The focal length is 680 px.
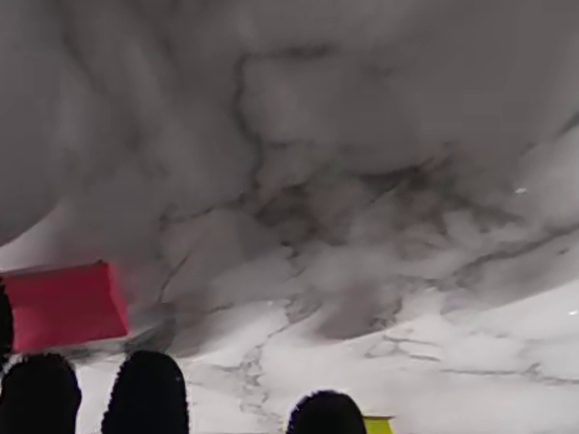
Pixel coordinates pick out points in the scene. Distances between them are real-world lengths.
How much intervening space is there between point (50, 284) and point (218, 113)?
4.9cm

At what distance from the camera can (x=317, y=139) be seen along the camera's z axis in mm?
102

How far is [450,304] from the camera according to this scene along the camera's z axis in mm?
163

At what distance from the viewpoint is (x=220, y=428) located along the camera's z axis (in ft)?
0.730

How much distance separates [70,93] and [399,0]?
0.039 m

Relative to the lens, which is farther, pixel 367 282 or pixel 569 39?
pixel 367 282

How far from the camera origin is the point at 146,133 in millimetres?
92

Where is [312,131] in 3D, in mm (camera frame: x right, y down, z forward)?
(2, -12, 100)

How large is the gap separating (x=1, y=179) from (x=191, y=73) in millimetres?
32

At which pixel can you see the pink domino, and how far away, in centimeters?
(64,305), 12.0 centimeters

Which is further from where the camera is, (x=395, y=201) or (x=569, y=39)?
(x=395, y=201)

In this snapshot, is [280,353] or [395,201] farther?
[280,353]

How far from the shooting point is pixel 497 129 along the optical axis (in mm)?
110

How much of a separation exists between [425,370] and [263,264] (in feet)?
0.295

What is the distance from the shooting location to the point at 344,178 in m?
0.112

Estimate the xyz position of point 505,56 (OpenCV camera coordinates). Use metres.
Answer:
(0.026, -0.019, 0.097)

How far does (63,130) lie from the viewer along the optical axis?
8.8cm

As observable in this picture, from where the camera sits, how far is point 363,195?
117mm
